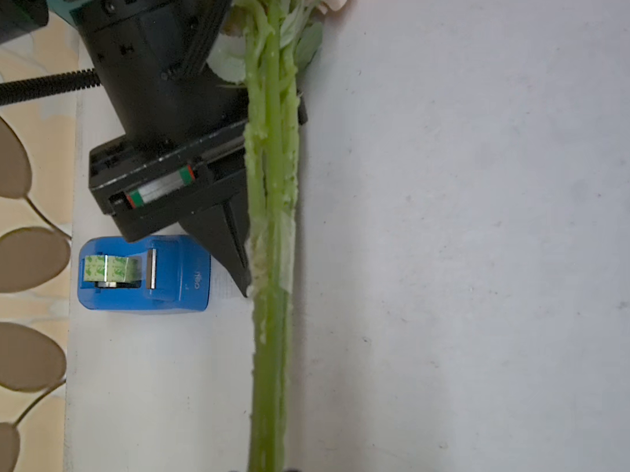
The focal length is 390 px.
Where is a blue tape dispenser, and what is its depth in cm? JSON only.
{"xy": [149, 274], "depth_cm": 25.9}
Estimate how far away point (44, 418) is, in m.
0.45
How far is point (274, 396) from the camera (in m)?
0.08
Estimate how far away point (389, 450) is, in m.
0.19
